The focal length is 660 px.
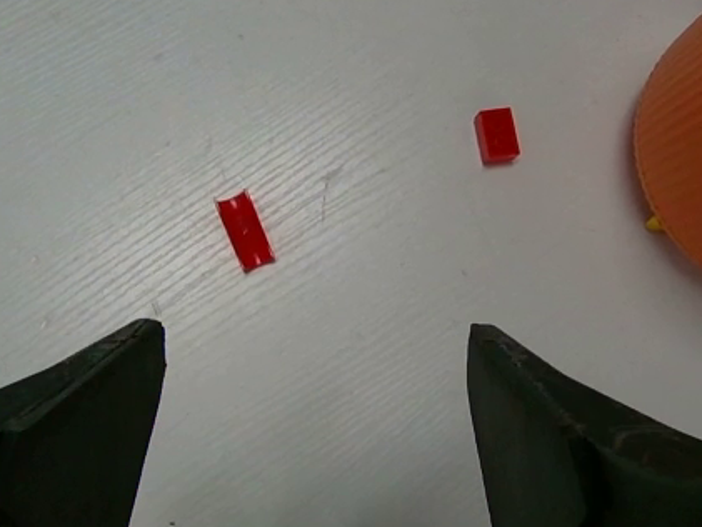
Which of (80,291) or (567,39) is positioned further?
(567,39)

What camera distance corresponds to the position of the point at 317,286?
0.304 m

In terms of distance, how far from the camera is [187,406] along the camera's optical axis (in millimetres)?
290

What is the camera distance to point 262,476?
28.9 centimetres

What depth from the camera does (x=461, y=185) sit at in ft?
1.045

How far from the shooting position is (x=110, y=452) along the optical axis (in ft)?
0.380

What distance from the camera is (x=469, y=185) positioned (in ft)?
1.046

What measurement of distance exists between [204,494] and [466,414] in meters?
0.123

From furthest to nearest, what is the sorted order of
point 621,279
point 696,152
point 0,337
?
point 621,279
point 0,337
point 696,152

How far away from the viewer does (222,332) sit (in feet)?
0.972

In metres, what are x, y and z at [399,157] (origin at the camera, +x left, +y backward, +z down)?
(-0.023, -0.318, -0.051)

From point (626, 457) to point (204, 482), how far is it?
0.802 ft

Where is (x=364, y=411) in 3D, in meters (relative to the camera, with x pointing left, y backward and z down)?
(-0.006, -0.298, 0.067)

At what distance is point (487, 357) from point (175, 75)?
24.2 cm

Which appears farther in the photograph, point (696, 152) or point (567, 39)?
point (567, 39)

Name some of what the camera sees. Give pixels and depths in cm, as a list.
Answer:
- red plate (245, 230): 29.5 cm

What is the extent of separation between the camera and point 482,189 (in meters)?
0.319

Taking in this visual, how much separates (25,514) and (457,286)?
24.5cm
